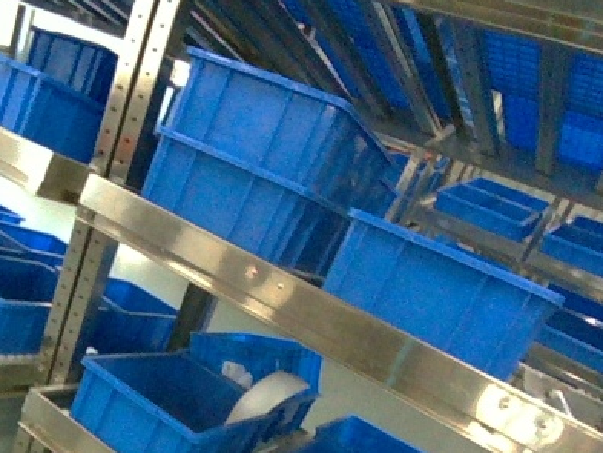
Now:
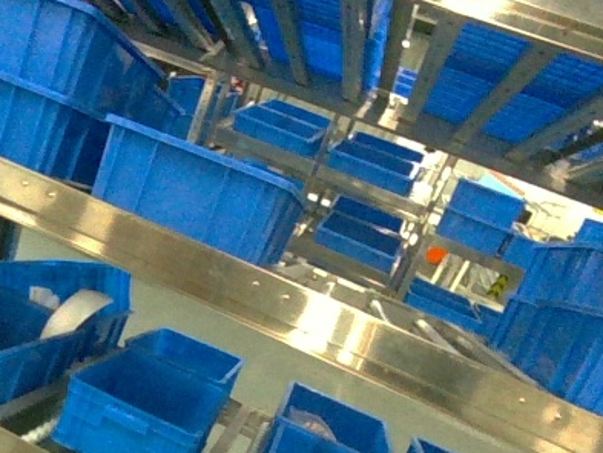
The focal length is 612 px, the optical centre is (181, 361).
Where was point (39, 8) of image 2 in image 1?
[289, 101]
